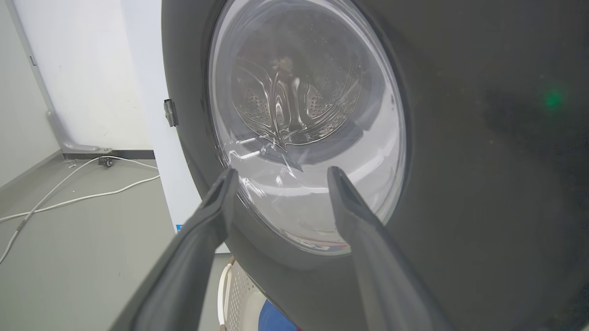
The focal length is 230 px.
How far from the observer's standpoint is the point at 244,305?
0.530 m

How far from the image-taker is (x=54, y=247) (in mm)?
648

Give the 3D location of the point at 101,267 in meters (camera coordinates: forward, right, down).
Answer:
(0.605, -0.529, 0.300)

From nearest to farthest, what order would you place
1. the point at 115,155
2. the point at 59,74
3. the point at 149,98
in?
the point at 149,98 → the point at 59,74 → the point at 115,155

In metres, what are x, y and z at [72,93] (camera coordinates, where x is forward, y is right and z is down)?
(0.906, -0.919, -0.279)

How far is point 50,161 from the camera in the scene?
3.117 feet

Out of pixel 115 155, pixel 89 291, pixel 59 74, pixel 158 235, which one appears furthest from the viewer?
pixel 115 155

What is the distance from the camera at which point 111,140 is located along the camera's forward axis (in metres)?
1.035

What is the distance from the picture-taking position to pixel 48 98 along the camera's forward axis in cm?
89.7

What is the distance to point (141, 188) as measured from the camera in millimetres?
915

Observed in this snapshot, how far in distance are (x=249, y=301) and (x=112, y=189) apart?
29.60 inches

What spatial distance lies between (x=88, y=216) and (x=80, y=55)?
0.621 meters

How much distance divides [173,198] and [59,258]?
453 millimetres

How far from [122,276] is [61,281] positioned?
0.517ft

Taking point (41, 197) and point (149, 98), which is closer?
point (149, 98)

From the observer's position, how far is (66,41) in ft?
2.660

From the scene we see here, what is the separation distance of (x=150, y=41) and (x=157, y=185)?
72.2cm

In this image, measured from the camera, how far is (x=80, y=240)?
26.67 inches

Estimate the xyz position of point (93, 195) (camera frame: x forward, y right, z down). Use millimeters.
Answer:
(861, -775, 138)

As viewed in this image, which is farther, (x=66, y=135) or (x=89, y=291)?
(x=66, y=135)

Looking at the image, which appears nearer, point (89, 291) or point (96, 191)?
point (89, 291)

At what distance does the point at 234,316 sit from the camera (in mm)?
457

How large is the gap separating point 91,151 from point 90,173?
0.109 metres
